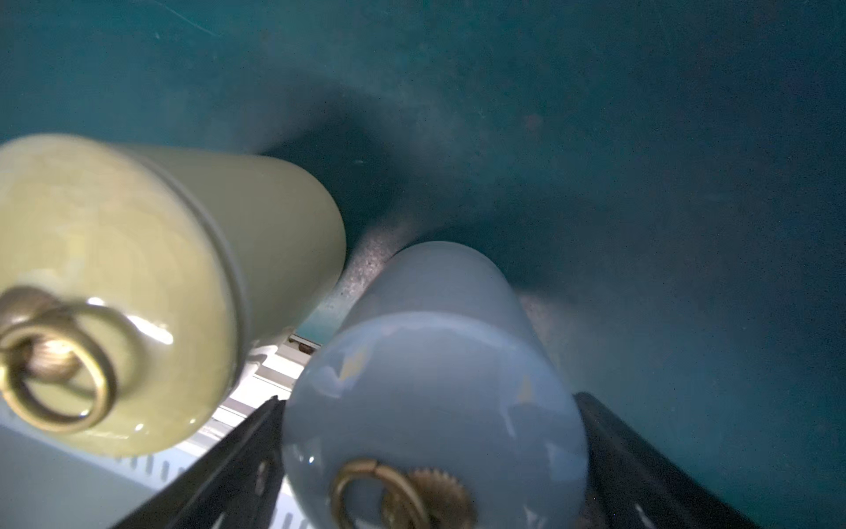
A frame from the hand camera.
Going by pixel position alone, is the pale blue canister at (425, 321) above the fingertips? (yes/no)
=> Yes.
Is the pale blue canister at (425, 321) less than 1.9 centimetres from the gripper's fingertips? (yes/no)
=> No.
